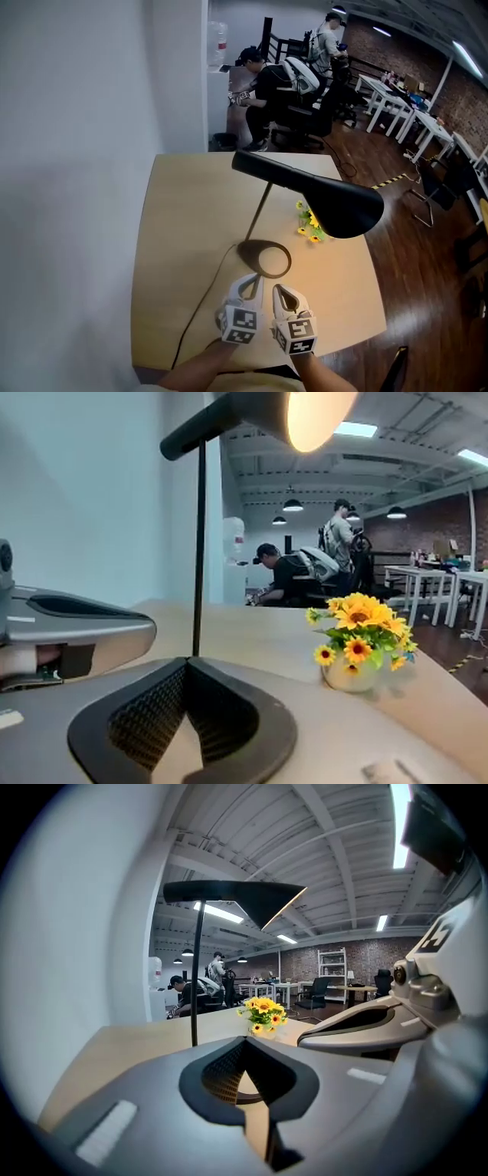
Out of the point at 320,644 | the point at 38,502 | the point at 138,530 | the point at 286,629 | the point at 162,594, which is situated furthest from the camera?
the point at 162,594

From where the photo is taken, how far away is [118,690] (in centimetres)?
5.6

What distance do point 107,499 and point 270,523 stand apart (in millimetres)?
4576

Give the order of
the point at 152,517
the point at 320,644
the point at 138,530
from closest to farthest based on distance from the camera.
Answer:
the point at 320,644 → the point at 138,530 → the point at 152,517

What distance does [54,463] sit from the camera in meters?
0.257

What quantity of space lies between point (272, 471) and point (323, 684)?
5.102 meters

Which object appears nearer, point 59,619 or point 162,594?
point 59,619

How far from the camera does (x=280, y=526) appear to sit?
15.500 feet

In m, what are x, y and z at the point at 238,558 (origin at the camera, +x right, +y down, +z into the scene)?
(-0.050, -0.293, 1.893)

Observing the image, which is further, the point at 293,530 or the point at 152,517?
the point at 293,530

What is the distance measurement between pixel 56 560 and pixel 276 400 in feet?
1.869

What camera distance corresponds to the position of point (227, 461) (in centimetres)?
320.5

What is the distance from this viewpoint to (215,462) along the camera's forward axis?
1.256m

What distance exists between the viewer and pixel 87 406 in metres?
0.299

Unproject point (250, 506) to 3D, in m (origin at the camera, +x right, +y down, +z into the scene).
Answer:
(0.245, -2.062, 4.605)

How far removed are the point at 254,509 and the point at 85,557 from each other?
467.7cm

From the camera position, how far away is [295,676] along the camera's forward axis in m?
0.381

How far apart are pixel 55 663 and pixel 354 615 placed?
388 millimetres

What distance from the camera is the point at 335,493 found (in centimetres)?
464.8

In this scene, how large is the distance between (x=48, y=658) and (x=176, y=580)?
1101 millimetres

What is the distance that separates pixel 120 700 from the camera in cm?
5.1

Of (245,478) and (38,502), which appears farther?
(245,478)

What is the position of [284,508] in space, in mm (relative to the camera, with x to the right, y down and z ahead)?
(1081, -1937, 4577)
